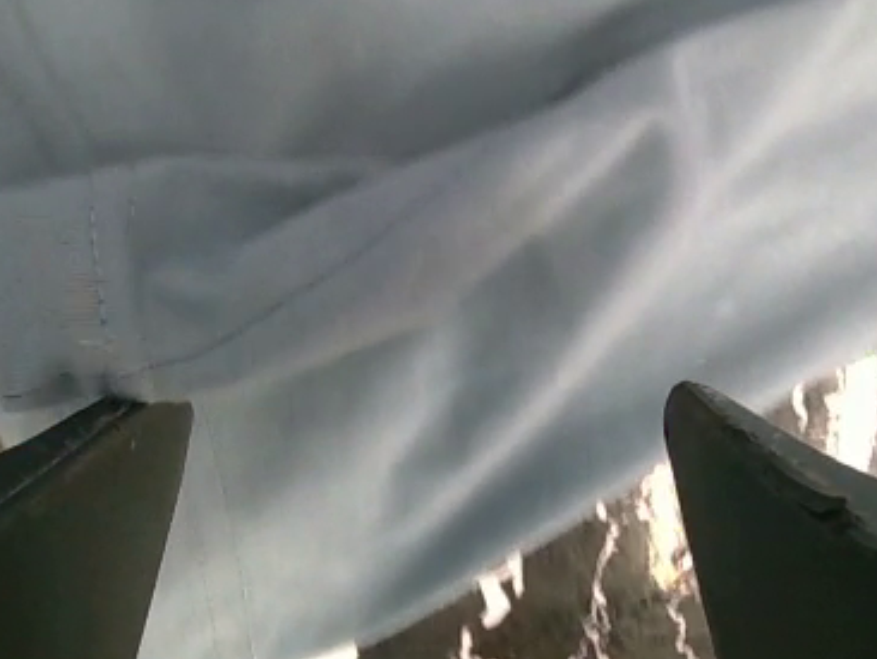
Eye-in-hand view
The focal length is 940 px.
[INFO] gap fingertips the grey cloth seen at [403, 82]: 54mm
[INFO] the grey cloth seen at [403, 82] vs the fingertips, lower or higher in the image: higher
